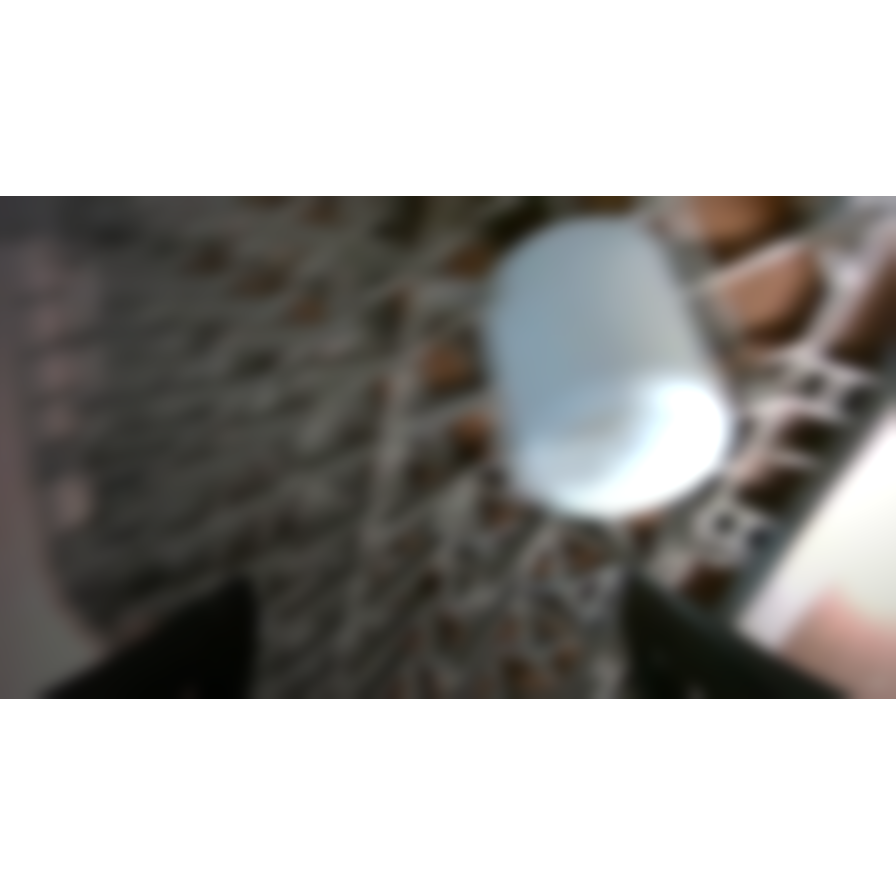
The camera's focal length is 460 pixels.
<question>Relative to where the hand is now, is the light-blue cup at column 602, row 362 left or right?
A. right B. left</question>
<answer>A. right</answer>
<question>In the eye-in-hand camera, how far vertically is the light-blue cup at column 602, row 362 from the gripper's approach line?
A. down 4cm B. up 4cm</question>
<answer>B. up 4cm</answer>
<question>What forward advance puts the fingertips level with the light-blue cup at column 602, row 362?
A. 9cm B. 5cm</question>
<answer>B. 5cm</answer>
